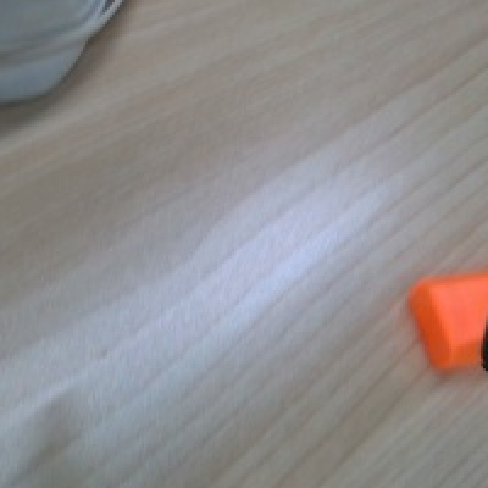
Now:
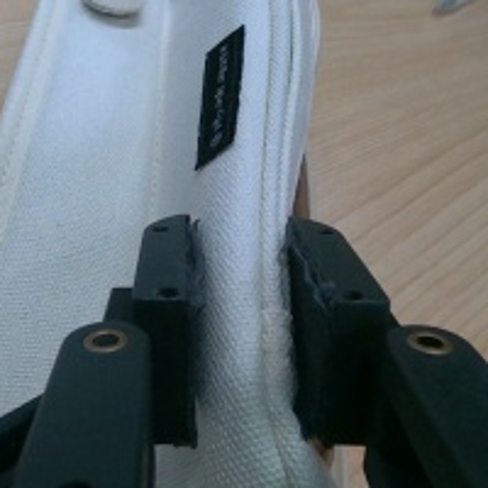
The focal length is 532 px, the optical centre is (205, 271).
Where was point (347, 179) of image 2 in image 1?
[388, 61]
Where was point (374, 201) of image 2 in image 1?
[423, 83]
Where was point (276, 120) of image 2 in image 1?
moved
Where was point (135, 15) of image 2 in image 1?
out of view
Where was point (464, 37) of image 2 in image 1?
out of view
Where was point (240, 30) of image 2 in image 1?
out of view
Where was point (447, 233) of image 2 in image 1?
out of view
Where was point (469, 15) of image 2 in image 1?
out of view
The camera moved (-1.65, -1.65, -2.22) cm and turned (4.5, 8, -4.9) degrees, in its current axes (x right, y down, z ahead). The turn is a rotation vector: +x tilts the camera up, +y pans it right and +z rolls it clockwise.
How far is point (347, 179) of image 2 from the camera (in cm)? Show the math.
Same point in image 1: (388, 61)
Lens distortion: small
Corrected for the turn = (388, 61) rotated by (-4.5, -8, 4.9) degrees = (319, 127)
Disparity in y = 127 - 179 = -52 px
Pixels from centre = 127 - 271 = -144 px
Depth = (focal length · move down - pixels from centre · move ahead) / disparity = (532 · (-1.65) - (-144) · (-2.22)) / (-52) = (-877.8 - 319.68) / (-52) = -1197.48 / (-52) = 23.0 cm
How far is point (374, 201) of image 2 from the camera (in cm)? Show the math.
Same point in image 1: (423, 83)
Lens distortion: small
Corrected for the turn = (423, 83) rotated by (-4.5, -8, 4.9) degrees = (349, 151)
Disparity in y = 151 - 201 = -50 px
Pixels from centre = 151 - 271 = -120 px
Depth = (focal length · move down - pixels from centre · move ahead) / disparity = (532 · (-1.65) - (-120) · (-2.22)) / (-50) = (-877.8 - 266.4) / (-50) = -1144.2 / (-50) = 22.9 cm
